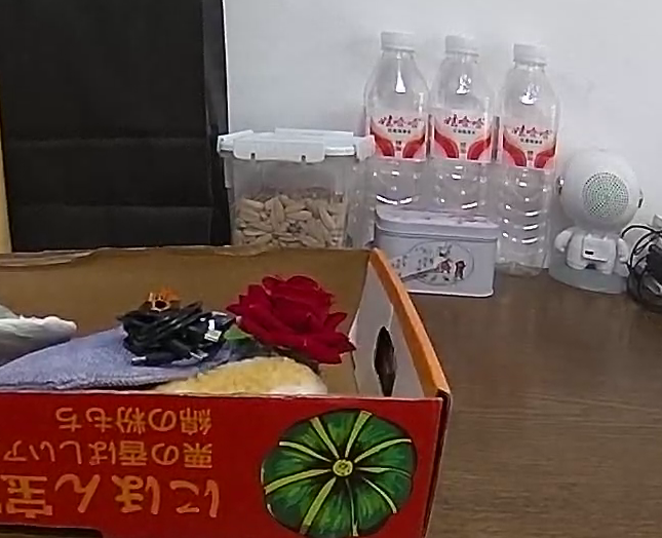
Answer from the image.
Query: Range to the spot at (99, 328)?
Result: 19.6 in or so.
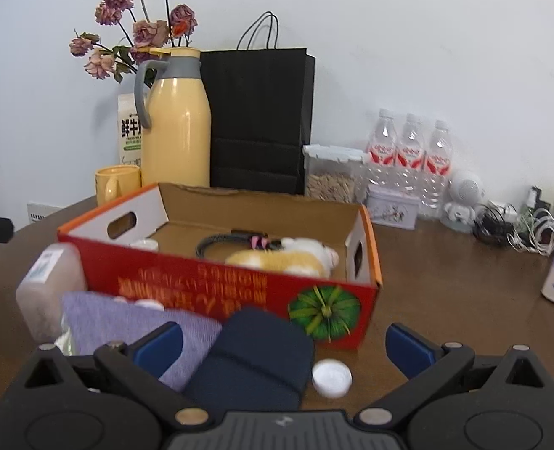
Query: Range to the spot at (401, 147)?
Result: 24.4 in or so.
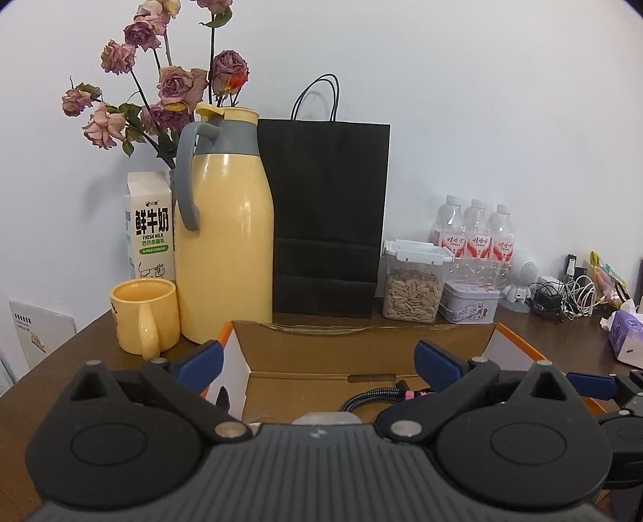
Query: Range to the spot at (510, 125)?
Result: 20.8 in or so.
